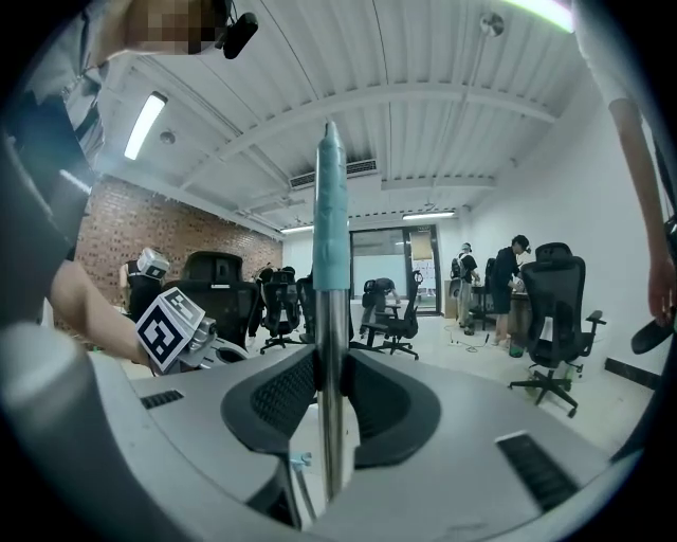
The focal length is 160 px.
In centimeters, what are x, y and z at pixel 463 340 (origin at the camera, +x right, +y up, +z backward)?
(211.4, -120.0, -201.9)

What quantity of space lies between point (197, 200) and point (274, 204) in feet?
5.28

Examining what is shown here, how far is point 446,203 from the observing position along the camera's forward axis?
10.957ft

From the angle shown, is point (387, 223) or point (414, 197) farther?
point (387, 223)

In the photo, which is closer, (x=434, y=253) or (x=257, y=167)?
(x=257, y=167)

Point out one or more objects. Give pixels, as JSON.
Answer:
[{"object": "teal grip", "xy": [332, 211]}, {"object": "metal pole", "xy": [330, 348]}]

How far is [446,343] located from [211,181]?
485.2cm

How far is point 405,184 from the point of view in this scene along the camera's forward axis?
8.622 ft

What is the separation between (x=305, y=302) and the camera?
1.25 m

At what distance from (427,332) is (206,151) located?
4.64 m

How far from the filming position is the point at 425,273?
162.26 inches

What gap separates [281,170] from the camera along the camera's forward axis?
7.834 feet

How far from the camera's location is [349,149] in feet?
6.60

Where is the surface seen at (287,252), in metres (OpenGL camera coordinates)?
(-1.421, 0.430, -4.737)

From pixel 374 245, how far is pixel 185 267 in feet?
14.78

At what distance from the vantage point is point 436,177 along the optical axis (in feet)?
7.72

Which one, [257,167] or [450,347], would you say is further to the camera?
[257,167]

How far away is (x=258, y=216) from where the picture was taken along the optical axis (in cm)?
368.3
